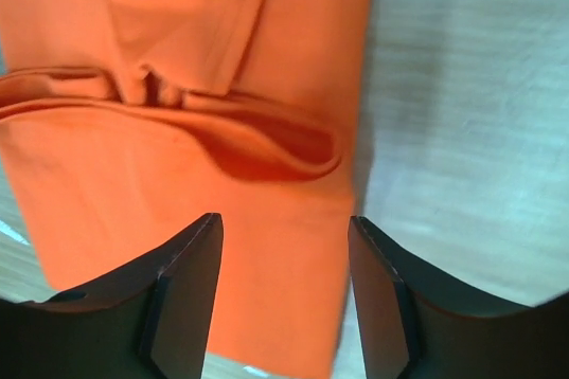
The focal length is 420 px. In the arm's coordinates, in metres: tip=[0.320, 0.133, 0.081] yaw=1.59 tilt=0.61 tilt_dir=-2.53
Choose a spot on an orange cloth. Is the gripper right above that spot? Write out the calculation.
Orange cloth: at (184, 53)
Spot straight below the gripper: (320, 178)
Offset right in the picture: about -0.066 m
Offset up in the picture: about 0.051 m
Picture right, in the arm's axes = (cos(yaw), sin(yaw)) = (cos(1.59), sin(1.59)) = (-0.019, 1.000)
Picture up, in the arm's axes = (-sin(yaw), cos(yaw)) = (-1.000, -0.019)
Move = offset right * picture right + offset up * picture up = -0.066 * (-0.019, 1.000) + 0.051 * (-1.000, -0.019) = (-0.050, -0.067) m
Goal = tip + move = (0.320, 0.133) + (-0.050, -0.067) = (0.270, 0.066) m
Length of the move = sqrt((-0.050)^2 + (-0.067)^2) = 0.084 m
Lined up (within 0.02 m)? 0.084 >= 0.02, so no
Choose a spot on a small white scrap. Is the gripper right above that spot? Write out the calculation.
Small white scrap: at (3, 228)
Spot straight below the gripper: (320, 178)
Offset right in the picture: about -0.275 m
Offset up in the picture: about -0.097 m
Picture right, in the arm's axes = (cos(yaw), sin(yaw)) = (cos(1.59), sin(1.59)) = (-0.019, 1.000)
Picture up, in the arm's axes = (-sin(yaw), cos(yaw)) = (-1.000, -0.019)
Move = offset right * picture right + offset up * picture up = -0.275 * (-0.019, 1.000) + (-0.097) * (-1.000, -0.019) = (0.102, -0.273) m
Goal = tip + move = (0.320, 0.133) + (0.102, -0.273) = (0.422, -0.140) m
Length of the move = sqrt(0.102^2 + (-0.273)^2) = 0.291 m
Lined up (within 0.02 m)? 0.291 >= 0.02, so no
